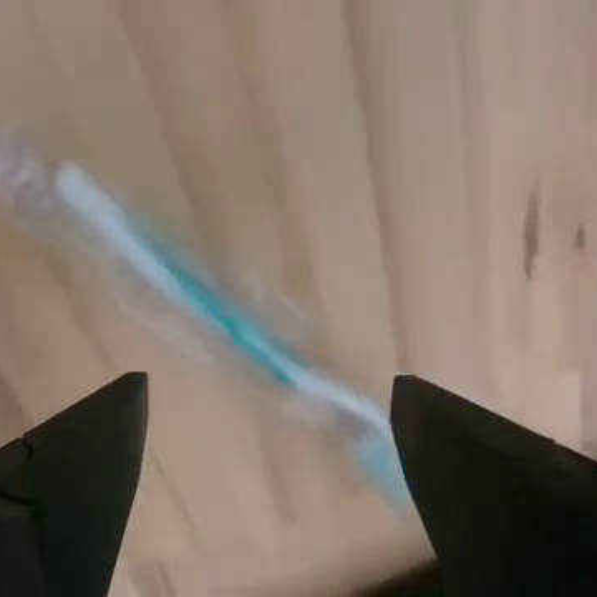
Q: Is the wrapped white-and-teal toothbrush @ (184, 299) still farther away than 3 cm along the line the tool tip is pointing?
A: Yes.
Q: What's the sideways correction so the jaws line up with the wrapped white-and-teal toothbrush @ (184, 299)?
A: Left by 23 mm.
